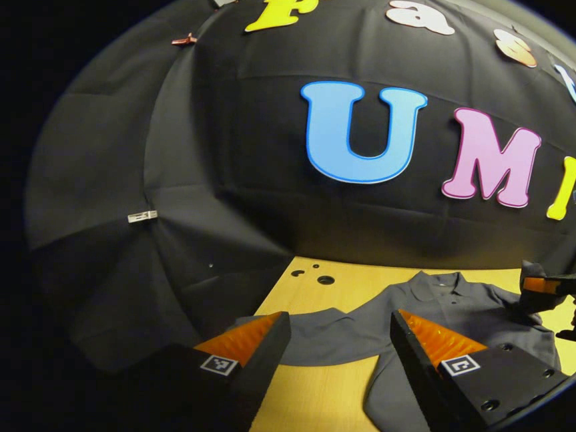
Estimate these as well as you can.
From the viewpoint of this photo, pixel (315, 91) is 49.4 cm away.
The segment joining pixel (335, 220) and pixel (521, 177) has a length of 66.2 cm.
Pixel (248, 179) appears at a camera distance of 66.5 cm.
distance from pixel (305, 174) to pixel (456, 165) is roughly 44.5 cm
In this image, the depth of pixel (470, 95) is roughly 34.8 cm.
